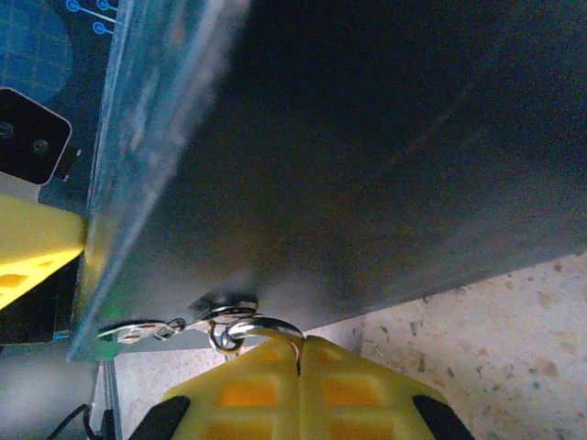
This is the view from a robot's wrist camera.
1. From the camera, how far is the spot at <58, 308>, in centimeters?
19.4 cm
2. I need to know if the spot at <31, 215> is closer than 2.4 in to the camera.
nope
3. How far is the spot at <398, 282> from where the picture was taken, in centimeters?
7.6 cm
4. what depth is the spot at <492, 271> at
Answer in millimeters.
73 mm
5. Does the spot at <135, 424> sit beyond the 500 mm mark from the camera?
nope
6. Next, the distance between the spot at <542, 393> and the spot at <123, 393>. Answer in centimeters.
48.9 cm
